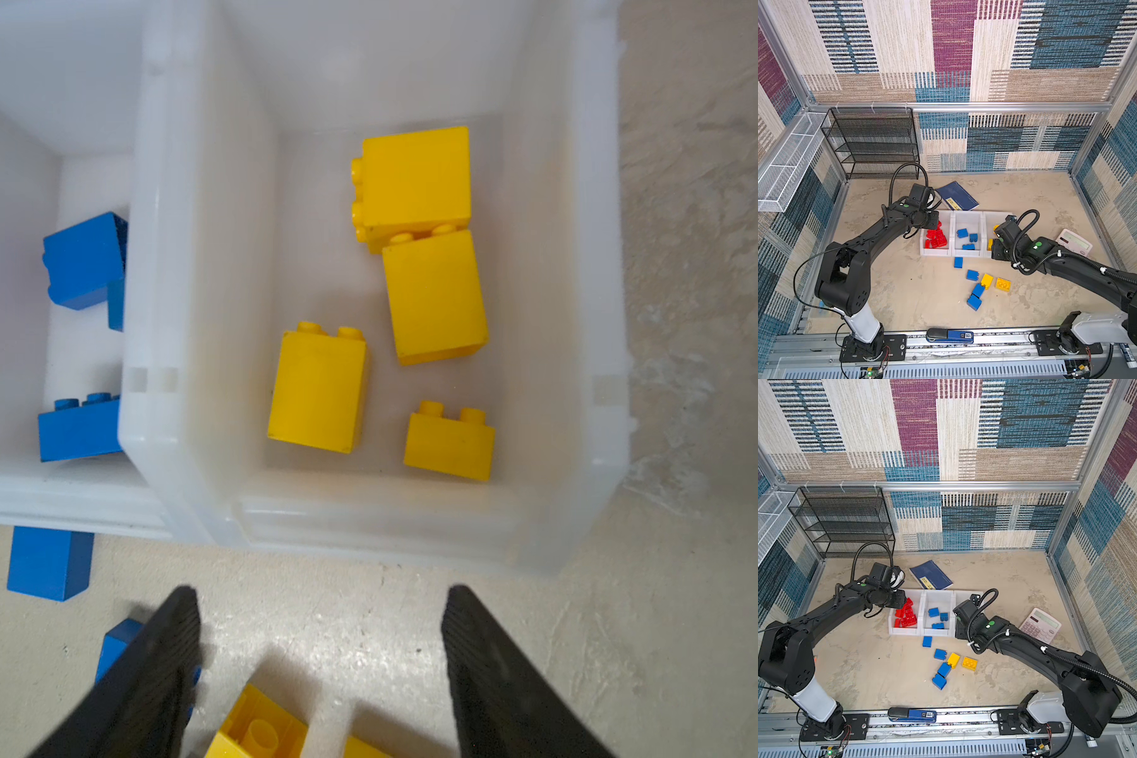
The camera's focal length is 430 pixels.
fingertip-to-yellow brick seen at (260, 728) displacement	left by 24 mm, down by 108 mm, forward by 31 mm
